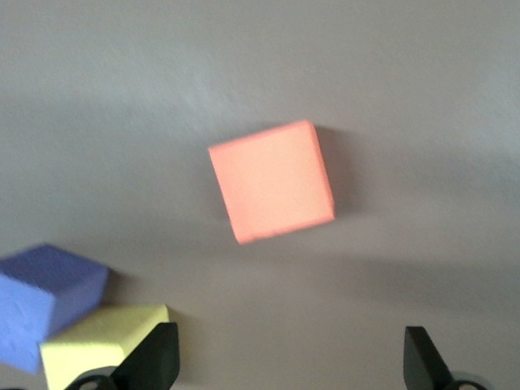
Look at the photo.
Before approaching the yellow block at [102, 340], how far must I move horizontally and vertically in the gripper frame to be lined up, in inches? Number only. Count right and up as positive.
-5.3, -1.6
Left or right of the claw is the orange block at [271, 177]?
left
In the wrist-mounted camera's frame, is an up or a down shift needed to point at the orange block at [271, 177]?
up
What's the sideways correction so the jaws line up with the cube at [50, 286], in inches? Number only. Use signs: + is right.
-6.8
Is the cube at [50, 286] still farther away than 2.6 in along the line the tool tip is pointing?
yes
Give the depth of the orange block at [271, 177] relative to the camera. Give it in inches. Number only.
9.0
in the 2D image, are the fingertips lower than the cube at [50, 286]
yes
